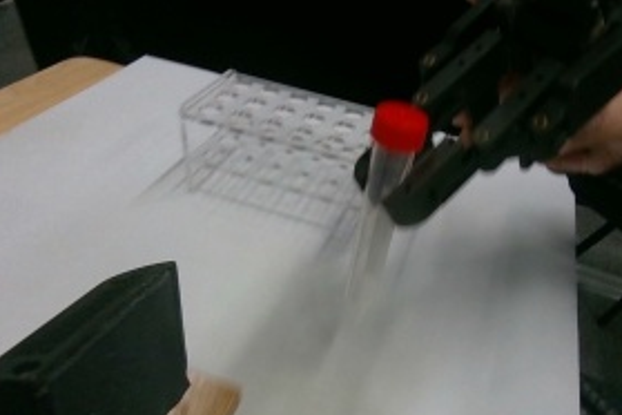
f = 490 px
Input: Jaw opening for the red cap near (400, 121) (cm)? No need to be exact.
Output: 2 centimeters
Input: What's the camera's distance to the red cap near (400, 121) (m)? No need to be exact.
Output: 0.18 meters
